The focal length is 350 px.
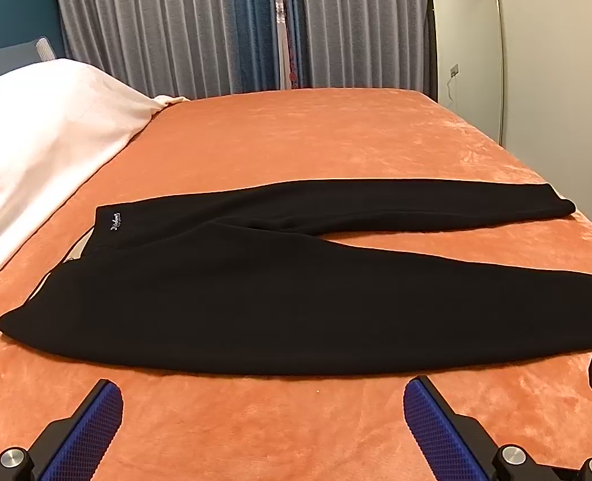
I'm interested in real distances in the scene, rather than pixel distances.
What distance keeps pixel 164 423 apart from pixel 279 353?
0.119m

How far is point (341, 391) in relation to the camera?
276 mm

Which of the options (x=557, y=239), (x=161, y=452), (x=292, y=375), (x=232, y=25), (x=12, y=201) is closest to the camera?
(x=161, y=452)

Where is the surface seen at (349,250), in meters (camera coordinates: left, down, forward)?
(-0.064, 0.011, 0.426)

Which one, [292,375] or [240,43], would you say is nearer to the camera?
[292,375]

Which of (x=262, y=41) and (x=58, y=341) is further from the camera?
(x=262, y=41)

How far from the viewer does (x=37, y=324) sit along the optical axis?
1.097ft

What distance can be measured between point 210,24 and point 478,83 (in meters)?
2.027

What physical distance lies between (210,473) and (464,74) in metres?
3.264

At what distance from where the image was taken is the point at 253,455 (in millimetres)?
226

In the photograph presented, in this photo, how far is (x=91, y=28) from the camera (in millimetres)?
1862

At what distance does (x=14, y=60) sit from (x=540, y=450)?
239.6 centimetres

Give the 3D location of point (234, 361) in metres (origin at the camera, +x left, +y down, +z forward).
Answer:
(0.054, 0.107, 0.299)

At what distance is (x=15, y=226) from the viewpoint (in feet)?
1.919

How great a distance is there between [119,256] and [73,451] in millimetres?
410

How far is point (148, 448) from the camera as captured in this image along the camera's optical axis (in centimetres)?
22.7

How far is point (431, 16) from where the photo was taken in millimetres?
1868

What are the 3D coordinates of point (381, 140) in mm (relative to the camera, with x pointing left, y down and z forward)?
(-223, -262, 873)

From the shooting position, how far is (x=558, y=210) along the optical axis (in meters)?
0.544

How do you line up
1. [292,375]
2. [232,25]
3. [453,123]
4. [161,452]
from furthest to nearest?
[232,25] → [453,123] → [292,375] → [161,452]

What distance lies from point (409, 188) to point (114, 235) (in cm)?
49.5

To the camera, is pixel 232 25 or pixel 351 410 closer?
pixel 351 410

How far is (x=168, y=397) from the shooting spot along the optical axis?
0.271 meters
